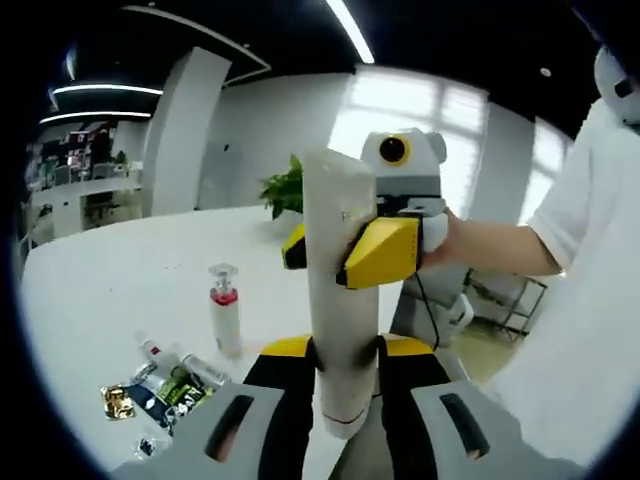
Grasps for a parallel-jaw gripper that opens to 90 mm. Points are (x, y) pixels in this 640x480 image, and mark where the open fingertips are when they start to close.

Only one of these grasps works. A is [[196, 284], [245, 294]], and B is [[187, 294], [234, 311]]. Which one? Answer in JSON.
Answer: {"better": "A", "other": "misses"}

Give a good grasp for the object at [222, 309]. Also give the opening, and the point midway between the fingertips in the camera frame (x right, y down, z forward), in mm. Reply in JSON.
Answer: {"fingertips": [[203, 288], [244, 289]], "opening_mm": 65, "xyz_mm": [-171, 63, 273]}

